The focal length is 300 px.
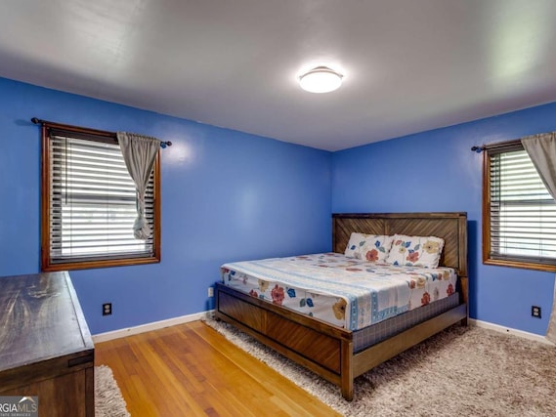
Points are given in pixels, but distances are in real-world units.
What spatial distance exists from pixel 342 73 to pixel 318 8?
0.79 m

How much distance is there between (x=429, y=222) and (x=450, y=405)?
225cm

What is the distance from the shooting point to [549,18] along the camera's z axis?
1.62 metres

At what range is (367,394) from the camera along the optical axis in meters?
2.08

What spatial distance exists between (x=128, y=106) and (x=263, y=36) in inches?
76.4

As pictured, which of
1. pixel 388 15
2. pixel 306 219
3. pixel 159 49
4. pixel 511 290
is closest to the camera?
pixel 388 15

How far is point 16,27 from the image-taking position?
6.08ft

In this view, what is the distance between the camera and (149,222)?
3294 mm

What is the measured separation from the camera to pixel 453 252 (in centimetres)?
343

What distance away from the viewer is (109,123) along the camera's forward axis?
305 cm

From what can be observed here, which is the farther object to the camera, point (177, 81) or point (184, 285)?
point (184, 285)

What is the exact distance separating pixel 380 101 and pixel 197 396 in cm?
295

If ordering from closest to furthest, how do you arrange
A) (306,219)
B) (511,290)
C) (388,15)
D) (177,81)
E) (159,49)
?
1. (388,15)
2. (159,49)
3. (177,81)
4. (511,290)
5. (306,219)

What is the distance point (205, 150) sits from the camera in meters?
3.69

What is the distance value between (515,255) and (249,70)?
10.9ft

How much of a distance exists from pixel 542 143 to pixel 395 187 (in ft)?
5.50

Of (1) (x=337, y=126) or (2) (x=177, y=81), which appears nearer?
(2) (x=177, y=81)

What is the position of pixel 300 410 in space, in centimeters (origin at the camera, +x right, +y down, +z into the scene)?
(15, 132, 194)

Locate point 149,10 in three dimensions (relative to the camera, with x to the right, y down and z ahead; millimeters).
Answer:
(-704, -1086, 1658)

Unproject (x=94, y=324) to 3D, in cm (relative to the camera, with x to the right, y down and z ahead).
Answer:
(-177, 113, 295)

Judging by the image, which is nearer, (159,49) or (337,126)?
(159,49)

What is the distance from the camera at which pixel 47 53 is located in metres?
2.15

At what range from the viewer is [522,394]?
2048 mm
